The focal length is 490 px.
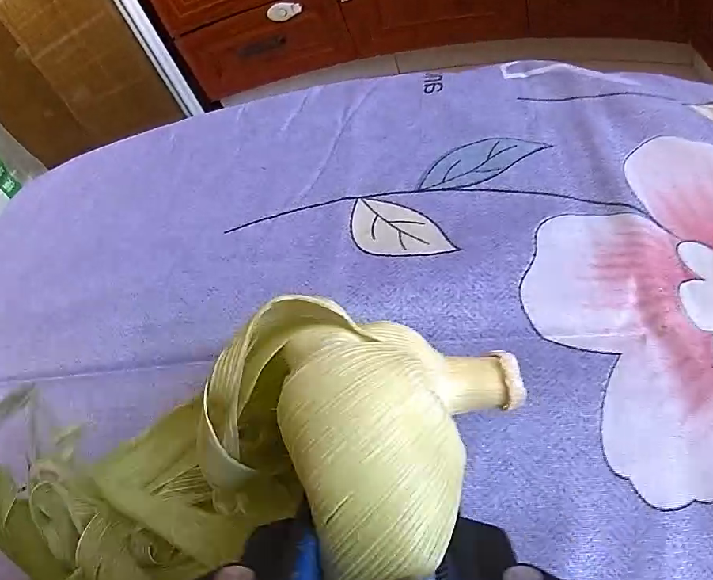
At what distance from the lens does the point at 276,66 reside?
1123mm

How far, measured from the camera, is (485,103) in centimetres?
22.7

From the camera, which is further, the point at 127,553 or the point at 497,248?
the point at 497,248

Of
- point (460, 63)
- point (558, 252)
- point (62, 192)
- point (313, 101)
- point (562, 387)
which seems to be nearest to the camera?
point (562, 387)

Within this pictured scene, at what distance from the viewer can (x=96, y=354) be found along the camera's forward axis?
0.21 metres

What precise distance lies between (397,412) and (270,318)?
0.04 m

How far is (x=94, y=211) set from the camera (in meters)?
0.28

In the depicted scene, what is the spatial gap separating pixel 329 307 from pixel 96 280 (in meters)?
0.19

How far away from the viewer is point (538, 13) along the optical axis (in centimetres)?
93.4

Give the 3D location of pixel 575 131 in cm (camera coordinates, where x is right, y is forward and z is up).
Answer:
(9.9, 20.1, 7.7)

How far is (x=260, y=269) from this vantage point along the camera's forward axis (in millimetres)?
202

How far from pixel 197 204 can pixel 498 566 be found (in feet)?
0.73

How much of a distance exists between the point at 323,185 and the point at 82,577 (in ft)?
0.61

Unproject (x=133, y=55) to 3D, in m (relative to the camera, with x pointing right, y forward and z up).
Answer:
(-0.538, 0.998, 0.588)

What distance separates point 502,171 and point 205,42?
112.0 cm

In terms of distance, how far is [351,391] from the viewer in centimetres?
9.4

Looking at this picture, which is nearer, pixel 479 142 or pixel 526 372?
pixel 526 372

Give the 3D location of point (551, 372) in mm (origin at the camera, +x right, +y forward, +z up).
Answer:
(61, 142, -25)

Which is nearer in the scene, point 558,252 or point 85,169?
point 558,252

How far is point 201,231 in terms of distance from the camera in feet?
0.76

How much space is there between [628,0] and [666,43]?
15.6 cm

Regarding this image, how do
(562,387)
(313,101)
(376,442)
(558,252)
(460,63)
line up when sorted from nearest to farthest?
(376,442)
(562,387)
(558,252)
(313,101)
(460,63)

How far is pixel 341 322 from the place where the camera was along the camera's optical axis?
0.11m
